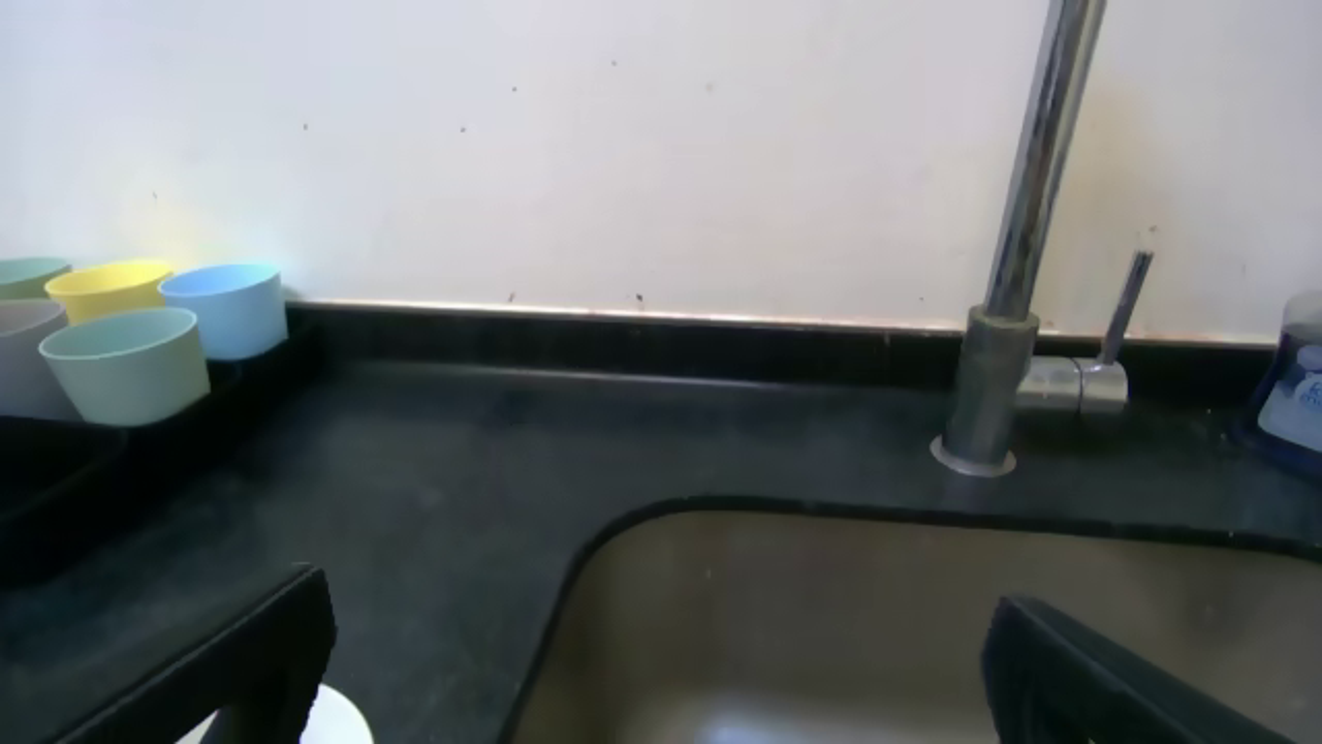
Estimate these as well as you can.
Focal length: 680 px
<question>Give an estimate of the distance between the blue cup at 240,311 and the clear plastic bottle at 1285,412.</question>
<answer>My estimate is 26.5 in.</answer>
